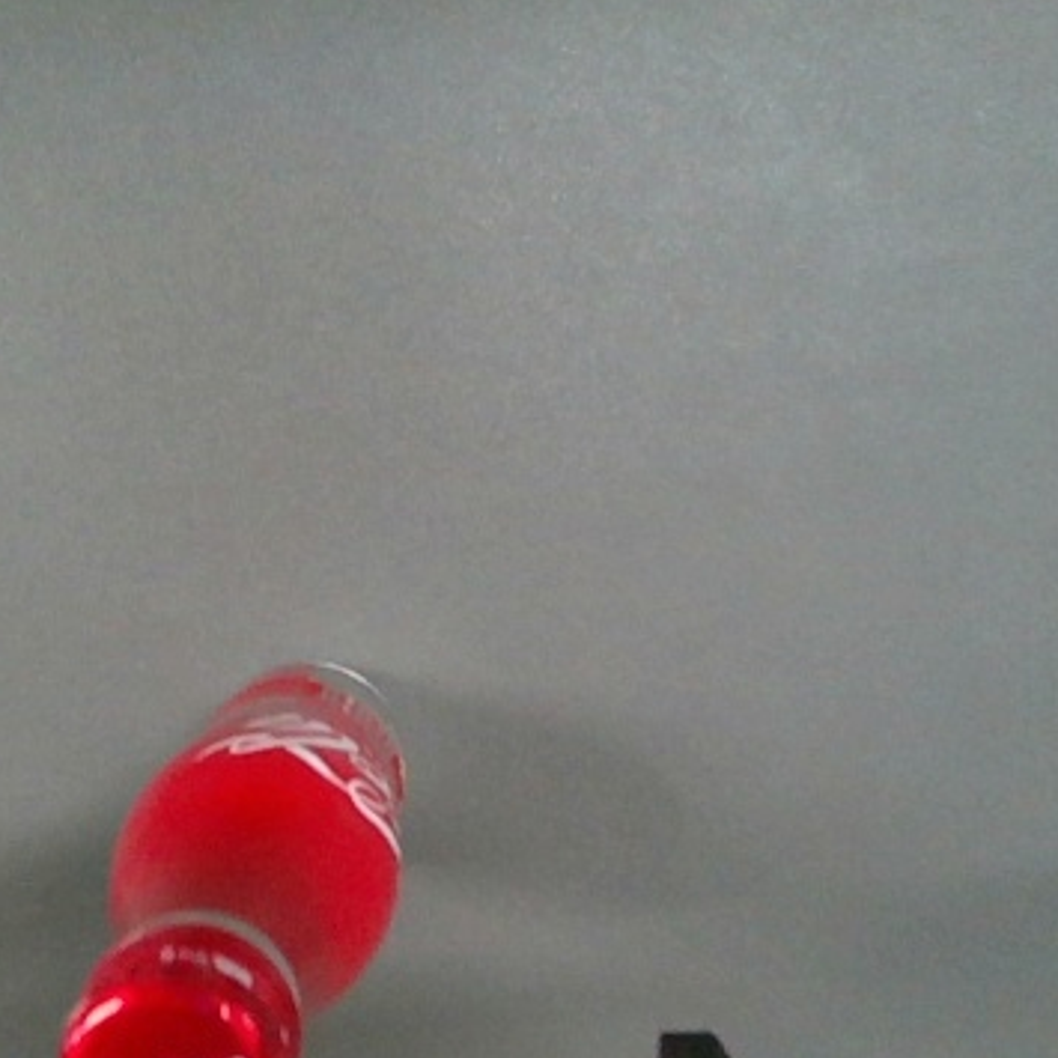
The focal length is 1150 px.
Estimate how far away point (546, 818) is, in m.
0.314
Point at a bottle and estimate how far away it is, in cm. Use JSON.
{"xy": [257, 850], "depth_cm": 16.8}
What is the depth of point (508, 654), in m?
0.309
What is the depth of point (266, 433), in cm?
30.2
